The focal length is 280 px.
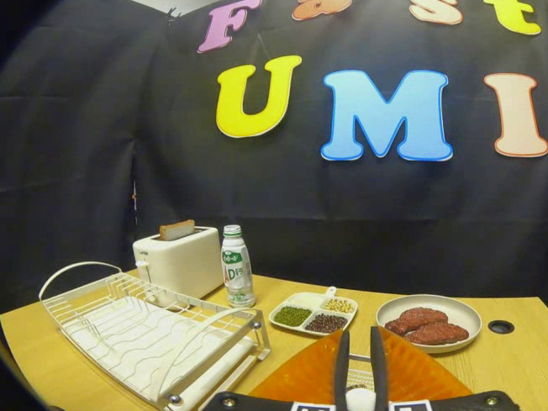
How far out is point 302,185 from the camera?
772 millimetres

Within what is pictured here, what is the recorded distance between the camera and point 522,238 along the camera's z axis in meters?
0.499

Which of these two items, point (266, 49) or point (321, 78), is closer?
point (321, 78)

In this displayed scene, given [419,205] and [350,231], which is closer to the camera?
[419,205]

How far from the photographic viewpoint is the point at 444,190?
1.986ft

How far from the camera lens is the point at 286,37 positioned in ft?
2.563

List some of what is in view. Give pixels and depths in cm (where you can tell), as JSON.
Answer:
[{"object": "small bottle", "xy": [236, 266], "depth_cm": 56.1}, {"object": "orange ribbed plate", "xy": [418, 376]}, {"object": "wooden table", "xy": [541, 380], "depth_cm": 16.2}, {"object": "white wire dish rack", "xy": [150, 334]}, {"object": "basket", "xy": [360, 370]}, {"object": "white toaster", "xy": [180, 259], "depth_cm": 56.3}]

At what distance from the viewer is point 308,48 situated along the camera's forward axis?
0.746 metres

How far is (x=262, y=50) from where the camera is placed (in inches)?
32.24

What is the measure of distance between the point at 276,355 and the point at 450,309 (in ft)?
1.193

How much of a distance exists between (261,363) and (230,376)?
0.242 feet

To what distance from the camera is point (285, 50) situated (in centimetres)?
78.2

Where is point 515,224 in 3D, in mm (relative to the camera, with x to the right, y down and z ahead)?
(615, 50, 510)

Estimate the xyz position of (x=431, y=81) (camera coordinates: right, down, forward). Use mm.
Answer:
(395, -408, 594)

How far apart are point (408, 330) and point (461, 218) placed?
0.388 m

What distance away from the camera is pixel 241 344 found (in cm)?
39.7

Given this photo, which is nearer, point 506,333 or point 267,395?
point 267,395

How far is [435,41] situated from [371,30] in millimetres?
203
